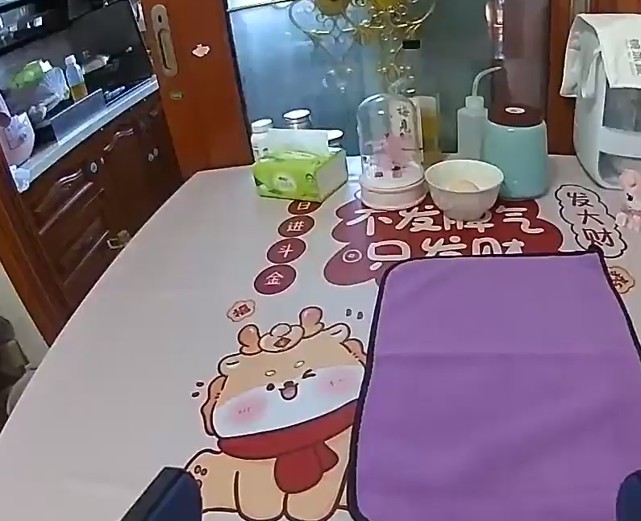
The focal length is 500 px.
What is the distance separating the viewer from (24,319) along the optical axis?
1.439 metres

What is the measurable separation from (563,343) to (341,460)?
0.854ft

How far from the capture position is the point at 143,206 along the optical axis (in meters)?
2.074

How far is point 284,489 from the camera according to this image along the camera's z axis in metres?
0.392

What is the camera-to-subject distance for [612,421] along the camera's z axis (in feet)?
1.234

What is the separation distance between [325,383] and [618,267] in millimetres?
405

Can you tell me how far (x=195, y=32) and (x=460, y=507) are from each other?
941 millimetres

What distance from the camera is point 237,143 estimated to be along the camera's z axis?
1014 millimetres

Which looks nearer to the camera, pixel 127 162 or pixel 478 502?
pixel 478 502

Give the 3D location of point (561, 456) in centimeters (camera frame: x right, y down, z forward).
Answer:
(20.2, 16.4, 36.0)

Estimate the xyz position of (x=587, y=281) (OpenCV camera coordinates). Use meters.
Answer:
(0.323, 0.019, 0.544)

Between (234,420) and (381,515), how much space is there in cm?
18.0

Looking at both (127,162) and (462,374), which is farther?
(127,162)

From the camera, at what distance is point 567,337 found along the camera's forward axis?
0.474 metres

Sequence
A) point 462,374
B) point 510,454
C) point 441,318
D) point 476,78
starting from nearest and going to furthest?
point 510,454 < point 462,374 < point 441,318 < point 476,78

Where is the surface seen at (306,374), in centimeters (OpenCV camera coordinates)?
(-1.5, 11.6, 50.1)

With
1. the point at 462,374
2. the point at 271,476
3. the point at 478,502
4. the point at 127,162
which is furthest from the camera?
the point at 127,162

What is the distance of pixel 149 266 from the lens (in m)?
0.749

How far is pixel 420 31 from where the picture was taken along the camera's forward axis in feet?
2.751

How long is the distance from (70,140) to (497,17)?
1.448 meters

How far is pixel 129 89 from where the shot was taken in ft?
6.700

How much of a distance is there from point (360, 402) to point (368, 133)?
0.441m
